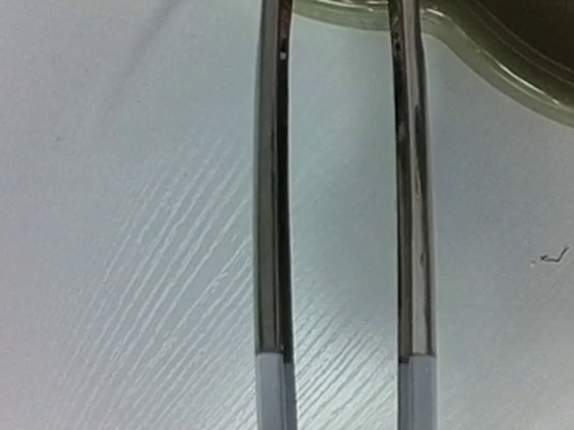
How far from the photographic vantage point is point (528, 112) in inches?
6.05

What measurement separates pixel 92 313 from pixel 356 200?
0.11 meters

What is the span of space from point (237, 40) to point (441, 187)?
84 mm

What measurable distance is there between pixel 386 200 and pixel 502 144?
0.136ft

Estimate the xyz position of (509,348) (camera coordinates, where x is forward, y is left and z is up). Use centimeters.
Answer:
(16.1, -7.3, -4.5)

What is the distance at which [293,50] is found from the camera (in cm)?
17.1

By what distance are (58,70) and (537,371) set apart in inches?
8.26

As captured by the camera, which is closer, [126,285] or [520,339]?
[520,339]

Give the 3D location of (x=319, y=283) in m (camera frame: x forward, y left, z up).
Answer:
(0.175, -0.011, -0.023)

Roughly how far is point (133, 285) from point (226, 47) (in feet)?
0.30

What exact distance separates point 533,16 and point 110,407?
8.38 inches

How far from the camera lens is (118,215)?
0.19 metres

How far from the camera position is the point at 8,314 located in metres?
0.21

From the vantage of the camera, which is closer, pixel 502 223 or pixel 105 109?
pixel 502 223

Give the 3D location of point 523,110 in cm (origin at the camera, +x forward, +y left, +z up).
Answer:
(15.4, -7.4, 3.3)

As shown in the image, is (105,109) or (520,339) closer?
(520,339)

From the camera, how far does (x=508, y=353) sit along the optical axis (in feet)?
0.53

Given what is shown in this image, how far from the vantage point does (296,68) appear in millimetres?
171

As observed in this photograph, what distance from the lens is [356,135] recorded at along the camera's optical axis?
0.17 metres

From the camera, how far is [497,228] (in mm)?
159

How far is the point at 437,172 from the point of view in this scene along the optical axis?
0.533 ft
